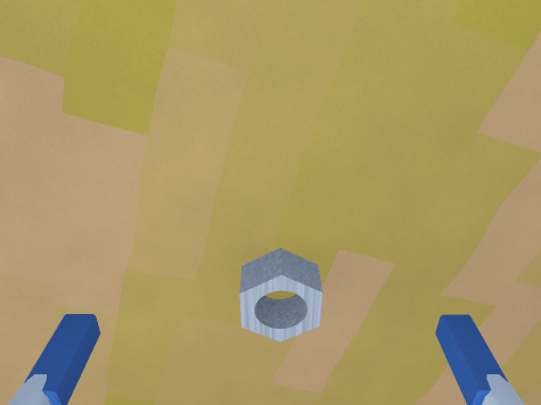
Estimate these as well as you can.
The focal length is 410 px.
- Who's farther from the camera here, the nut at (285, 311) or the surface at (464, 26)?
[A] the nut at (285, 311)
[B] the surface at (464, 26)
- A
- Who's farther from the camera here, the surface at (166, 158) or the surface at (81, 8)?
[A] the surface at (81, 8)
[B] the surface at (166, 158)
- B
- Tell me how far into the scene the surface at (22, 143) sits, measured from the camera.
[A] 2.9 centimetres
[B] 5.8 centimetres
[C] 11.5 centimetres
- C
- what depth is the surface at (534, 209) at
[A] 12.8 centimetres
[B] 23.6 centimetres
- A
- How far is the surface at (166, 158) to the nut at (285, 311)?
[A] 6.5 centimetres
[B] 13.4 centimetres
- A
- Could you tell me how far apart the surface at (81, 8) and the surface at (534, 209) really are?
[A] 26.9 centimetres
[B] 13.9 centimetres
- B
